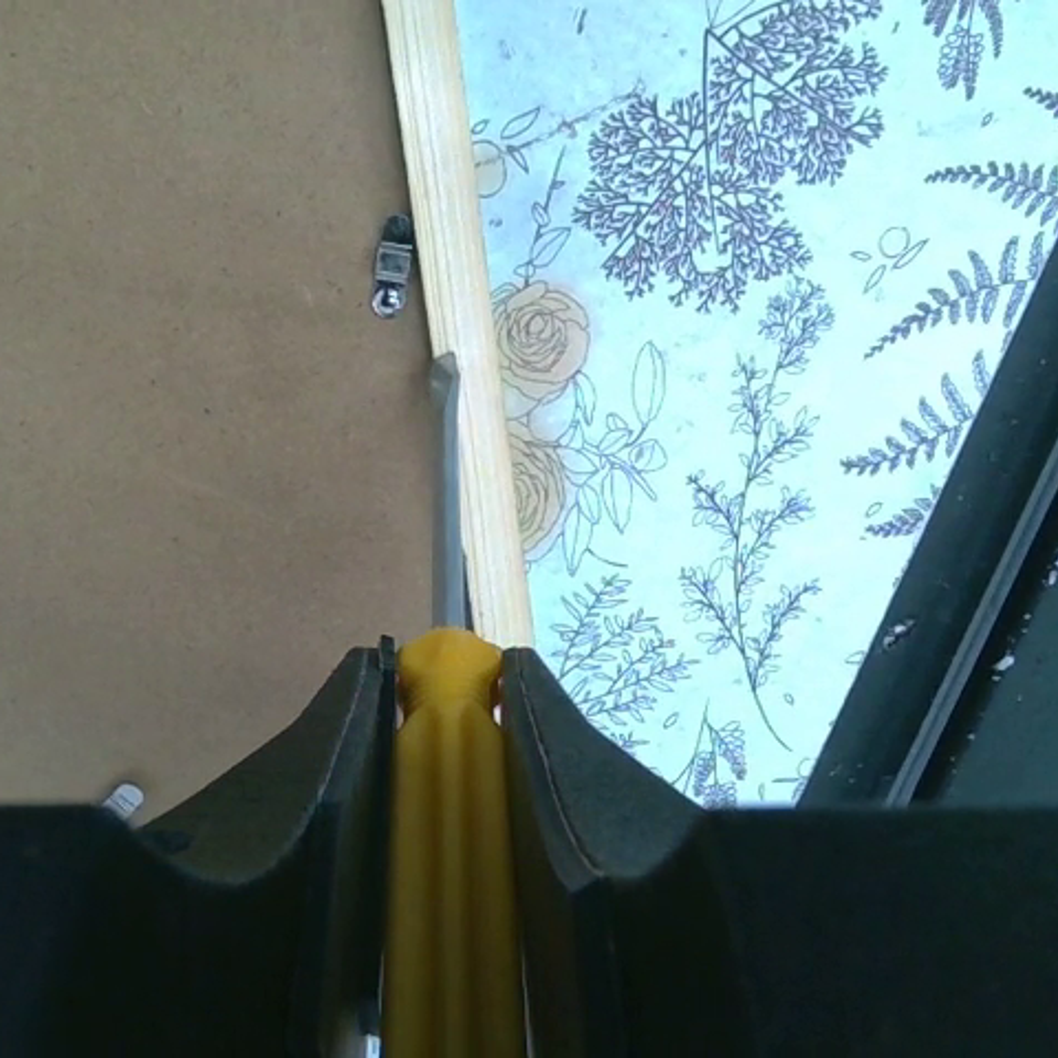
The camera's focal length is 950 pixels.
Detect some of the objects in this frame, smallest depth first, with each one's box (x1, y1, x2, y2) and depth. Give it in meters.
wooden frame strip: [384, 0, 533, 648], 0.205 m
small metal clip: [370, 214, 414, 320], 0.219 m

